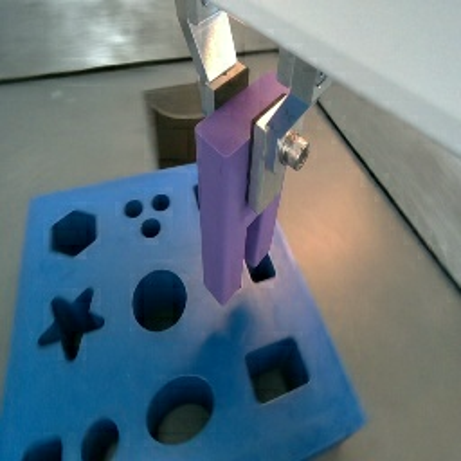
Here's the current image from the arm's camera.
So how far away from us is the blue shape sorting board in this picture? 8.2 in
